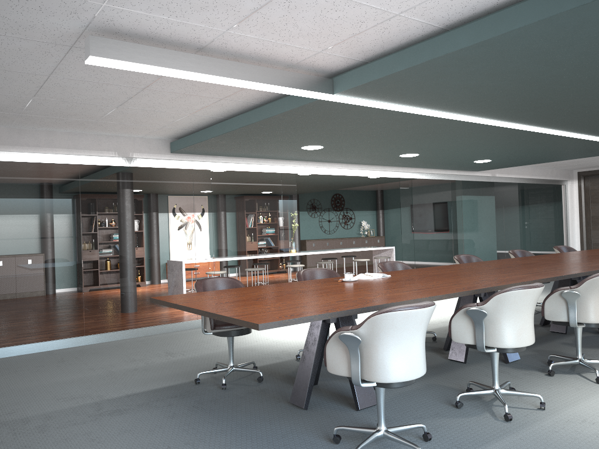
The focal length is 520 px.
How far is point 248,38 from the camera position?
2.88 m

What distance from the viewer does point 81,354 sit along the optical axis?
4949 millimetres

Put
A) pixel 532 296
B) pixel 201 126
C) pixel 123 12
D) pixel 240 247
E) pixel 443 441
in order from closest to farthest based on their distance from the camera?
pixel 123 12 → pixel 443 441 → pixel 532 296 → pixel 201 126 → pixel 240 247

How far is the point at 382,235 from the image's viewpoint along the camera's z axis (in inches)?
623

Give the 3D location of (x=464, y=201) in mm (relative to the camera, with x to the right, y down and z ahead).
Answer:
(2924, -398, 9178)

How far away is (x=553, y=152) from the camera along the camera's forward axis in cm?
696

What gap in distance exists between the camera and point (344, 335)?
7.99 ft

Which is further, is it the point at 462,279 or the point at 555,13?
the point at 462,279

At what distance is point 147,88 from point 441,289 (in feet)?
8.24

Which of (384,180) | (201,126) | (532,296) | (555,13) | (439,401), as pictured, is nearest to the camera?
(555,13)

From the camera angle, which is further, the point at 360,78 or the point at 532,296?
the point at 360,78

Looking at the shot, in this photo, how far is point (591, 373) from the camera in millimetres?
3774

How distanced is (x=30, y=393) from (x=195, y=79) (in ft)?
8.47

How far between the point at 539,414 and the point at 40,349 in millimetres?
4480

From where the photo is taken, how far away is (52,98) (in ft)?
13.1

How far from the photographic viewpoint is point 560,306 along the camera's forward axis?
145 inches

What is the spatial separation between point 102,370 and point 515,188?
8452mm

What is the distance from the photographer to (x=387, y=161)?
7338 millimetres

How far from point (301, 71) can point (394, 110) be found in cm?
89

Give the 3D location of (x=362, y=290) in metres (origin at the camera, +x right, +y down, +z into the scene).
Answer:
(0.41, 0.43, 3.39)

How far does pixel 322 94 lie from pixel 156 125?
2.25m

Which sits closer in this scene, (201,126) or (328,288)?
(328,288)

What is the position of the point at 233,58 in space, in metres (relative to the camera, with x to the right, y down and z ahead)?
(-0.41, -1.03, 3.21)
